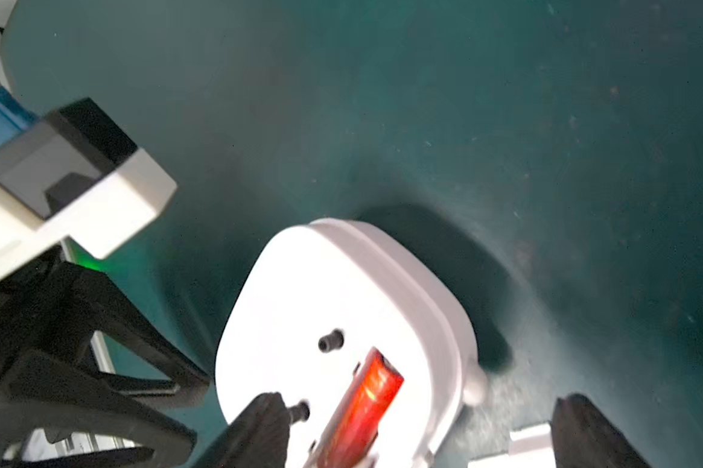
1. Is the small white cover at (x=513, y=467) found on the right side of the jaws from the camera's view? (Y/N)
Y
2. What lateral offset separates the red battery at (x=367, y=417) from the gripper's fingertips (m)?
That's 0.013 m to the left.
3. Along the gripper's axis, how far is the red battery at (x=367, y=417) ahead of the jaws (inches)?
1.0 in ahead.
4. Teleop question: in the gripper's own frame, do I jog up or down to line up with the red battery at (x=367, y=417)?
Move the gripper down.
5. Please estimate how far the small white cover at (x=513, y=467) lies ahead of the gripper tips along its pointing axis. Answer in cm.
Around 2.9 cm forward.
